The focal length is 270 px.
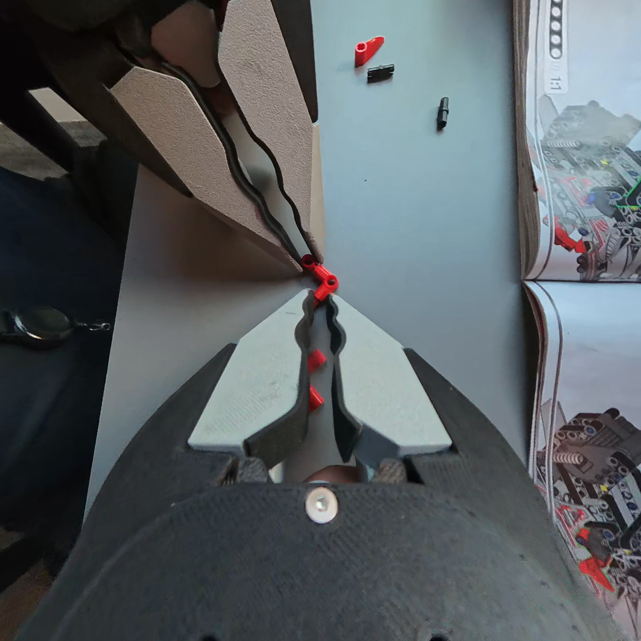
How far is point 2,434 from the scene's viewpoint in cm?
17.4

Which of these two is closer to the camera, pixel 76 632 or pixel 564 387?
pixel 76 632

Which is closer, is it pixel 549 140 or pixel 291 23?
pixel 291 23

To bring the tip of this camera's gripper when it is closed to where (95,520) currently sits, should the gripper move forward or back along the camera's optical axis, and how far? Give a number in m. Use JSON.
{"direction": "back", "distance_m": 0.102}

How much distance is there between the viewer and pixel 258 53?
0.095 metres

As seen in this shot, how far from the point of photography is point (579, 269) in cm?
13.4

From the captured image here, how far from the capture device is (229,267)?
0.165 metres

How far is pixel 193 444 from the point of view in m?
0.064

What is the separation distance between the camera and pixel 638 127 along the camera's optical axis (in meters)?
0.141

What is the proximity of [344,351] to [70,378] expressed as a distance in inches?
9.05

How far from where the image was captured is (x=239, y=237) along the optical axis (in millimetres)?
166

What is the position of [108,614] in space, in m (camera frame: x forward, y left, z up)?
(0.038, 0.030, -0.042)

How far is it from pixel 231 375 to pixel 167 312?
108 millimetres

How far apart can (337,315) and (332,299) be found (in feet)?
0.050

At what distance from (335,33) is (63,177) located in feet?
1.139

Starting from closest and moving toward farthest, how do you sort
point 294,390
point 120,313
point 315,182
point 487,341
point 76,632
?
1. point 76,632
2. point 294,390
3. point 315,182
4. point 487,341
5. point 120,313

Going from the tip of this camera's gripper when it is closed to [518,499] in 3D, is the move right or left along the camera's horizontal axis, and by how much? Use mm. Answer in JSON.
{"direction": "right", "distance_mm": 41}

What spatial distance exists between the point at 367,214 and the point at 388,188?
0.020 meters

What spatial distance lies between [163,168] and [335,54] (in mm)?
147

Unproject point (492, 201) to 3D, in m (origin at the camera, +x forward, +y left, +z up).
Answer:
(0.152, -0.097, 0.067)

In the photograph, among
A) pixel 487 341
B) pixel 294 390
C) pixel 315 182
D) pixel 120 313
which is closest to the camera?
pixel 294 390

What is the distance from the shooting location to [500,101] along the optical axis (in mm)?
159

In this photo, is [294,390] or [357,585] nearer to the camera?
[357,585]

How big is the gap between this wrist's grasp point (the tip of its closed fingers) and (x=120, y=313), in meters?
0.126

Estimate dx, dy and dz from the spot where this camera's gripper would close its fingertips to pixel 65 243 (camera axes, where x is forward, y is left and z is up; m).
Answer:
(0.071, 0.212, 0.050)

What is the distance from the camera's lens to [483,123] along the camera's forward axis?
6.23 inches

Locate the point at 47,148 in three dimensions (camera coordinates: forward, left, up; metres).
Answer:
(0.349, 0.354, 0.223)
